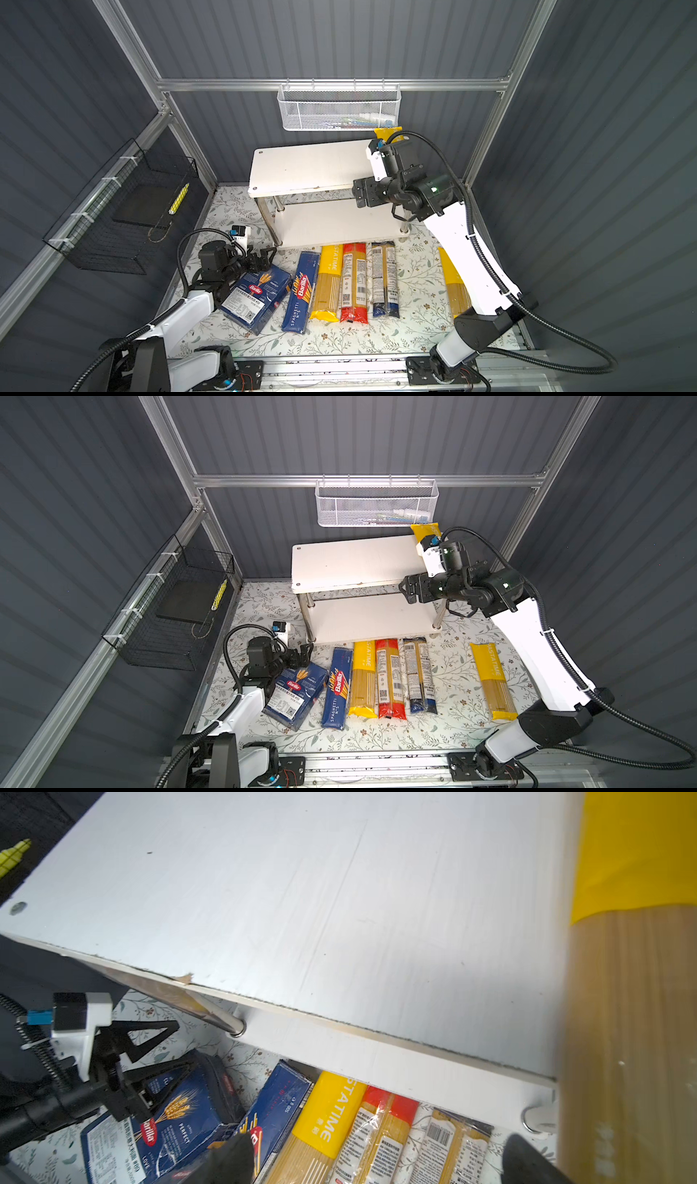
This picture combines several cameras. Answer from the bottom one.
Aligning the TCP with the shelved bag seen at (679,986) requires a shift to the right.
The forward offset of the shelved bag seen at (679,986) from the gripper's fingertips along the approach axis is 2.4 cm.
